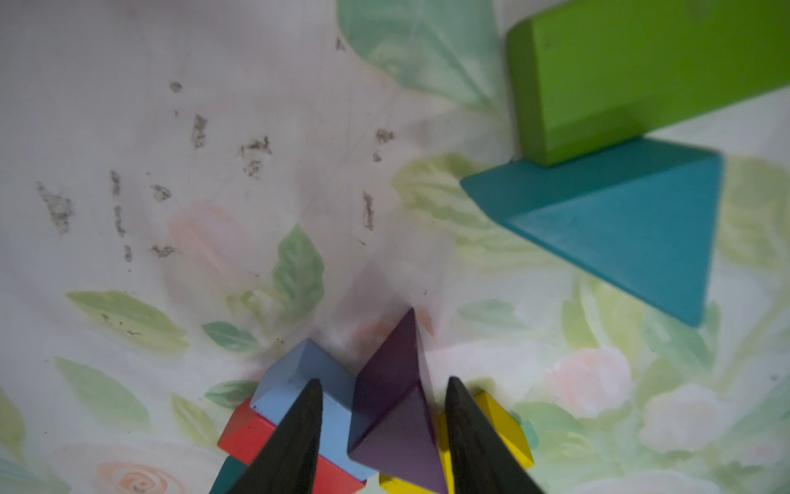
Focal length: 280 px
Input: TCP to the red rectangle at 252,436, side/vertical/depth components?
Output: left 5.3 cm, down 2.6 cm and forward 0.2 cm
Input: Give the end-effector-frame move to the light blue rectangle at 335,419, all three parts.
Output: left 1.9 cm, down 1.4 cm and forward 0.1 cm
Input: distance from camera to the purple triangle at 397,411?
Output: 7.9 cm
